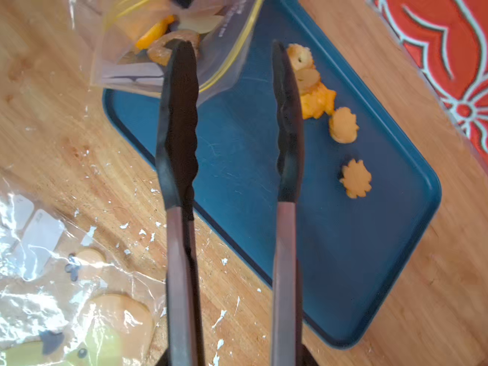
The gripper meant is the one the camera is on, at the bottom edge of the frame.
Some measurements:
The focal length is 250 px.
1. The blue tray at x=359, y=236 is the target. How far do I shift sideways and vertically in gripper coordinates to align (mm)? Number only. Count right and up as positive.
155, -76
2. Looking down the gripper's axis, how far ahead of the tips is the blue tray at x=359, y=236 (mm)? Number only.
214
